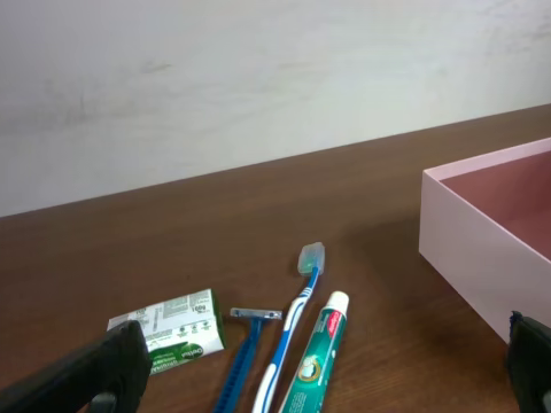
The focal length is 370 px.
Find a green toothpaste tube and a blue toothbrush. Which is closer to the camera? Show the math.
Green toothpaste tube: at (304, 396), depth ≈ 24.4 cm
Blue toothbrush: at (312, 251), depth ≈ 37.9 cm
Comparison: 24.4 < 37.9
Closer to the camera: green toothpaste tube
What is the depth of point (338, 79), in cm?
59.4
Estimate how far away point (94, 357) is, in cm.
7.4
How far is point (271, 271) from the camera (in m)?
0.383
